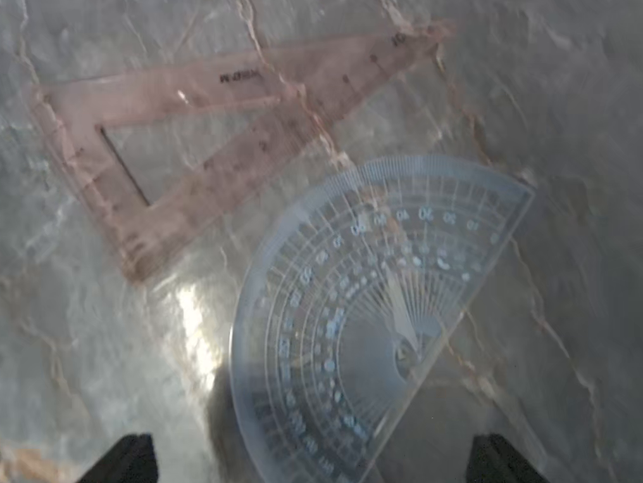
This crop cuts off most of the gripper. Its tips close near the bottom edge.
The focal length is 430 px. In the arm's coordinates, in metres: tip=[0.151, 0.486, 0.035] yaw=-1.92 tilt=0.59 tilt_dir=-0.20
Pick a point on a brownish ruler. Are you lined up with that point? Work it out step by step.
Brownish ruler: pixel (311, 83)
Spot straight below the gripper: (316, 429)
Gap right in the picture ≈ -0.002 m
Gap up in the picture ≈ 0.091 m
Picture right, in the arm's axes = (cos(yaw), sin(yaw)) = (cos(-1.92), sin(-1.92)) = (-0.342, -0.940)
Picture up, in the arm's axes = (-sin(yaw), cos(yaw)) = (0.940, -0.342)
Move = gap right × picture right + gap up × picture up = -0.002 × (-0.342, -0.940) + 0.091 × (0.940, -0.342) = (0.086, -0.029) m
New position = tip + move = (0.151, 0.486) + (0.086, -0.029) = (0.237, 0.457) m
Distance to move = √(0.086² + (-0.029)²) = 0.091 m
Lined up (within 0.02 m)? 0.091 ≥ 0.02, so no
